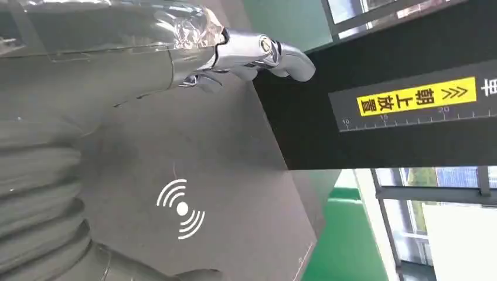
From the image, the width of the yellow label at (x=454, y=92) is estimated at 18 millimetres.
